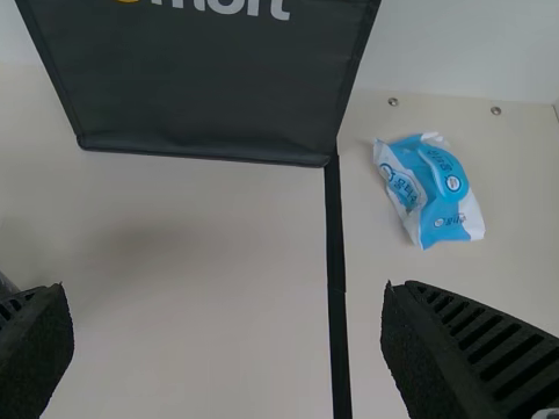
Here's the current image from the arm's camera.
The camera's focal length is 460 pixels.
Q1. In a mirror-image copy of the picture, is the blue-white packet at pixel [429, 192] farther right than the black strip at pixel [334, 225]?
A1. no

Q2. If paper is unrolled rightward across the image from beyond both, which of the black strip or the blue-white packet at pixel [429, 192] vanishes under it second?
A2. the blue-white packet

